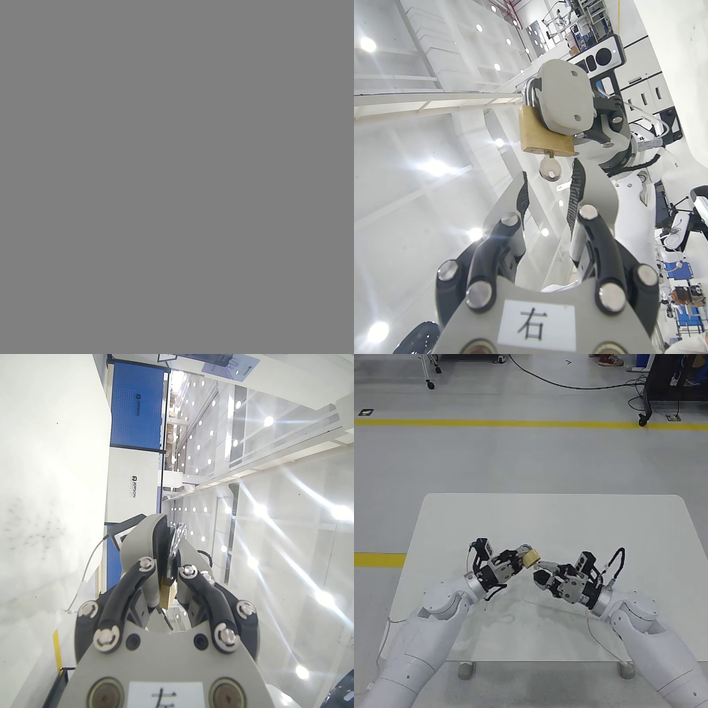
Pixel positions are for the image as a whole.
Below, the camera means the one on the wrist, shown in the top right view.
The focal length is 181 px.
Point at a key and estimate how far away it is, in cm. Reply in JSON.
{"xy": [550, 170], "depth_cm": 13.1}
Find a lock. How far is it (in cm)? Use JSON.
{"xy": [543, 134], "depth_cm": 12.6}
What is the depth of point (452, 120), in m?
3.700
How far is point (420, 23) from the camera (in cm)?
319.6
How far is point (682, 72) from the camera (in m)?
0.311
